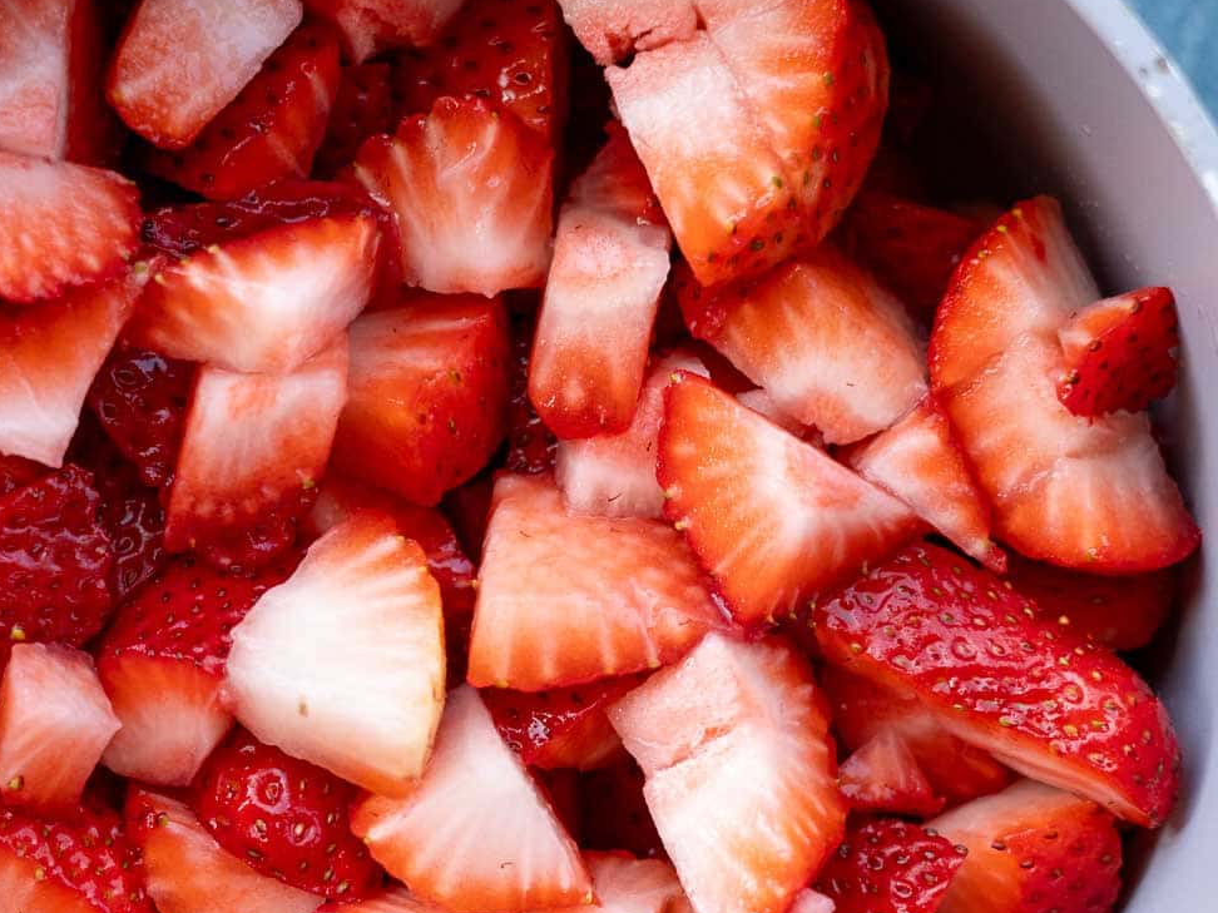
The strawberry slice seen at (1006, 679) is at a depth of 315 mm.
Taking depth into account, the strawberry slice seen at (1006, 679) and pixel (327, 174) are 87 mm apart.
The camera sees pixel (340, 223) at a depth of 311 mm.
